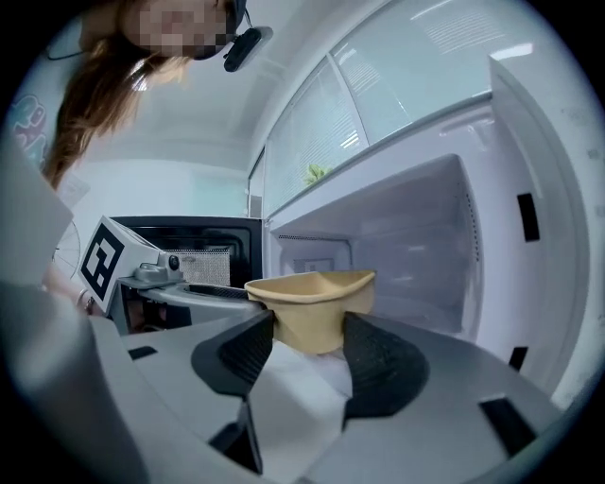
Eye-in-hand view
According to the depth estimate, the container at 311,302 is 9.2 centimetres from the camera.
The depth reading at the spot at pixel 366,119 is 40.2 centimetres.
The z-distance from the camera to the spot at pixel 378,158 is 9.6 centimetres.
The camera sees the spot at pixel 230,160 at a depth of 204.0 centimetres.
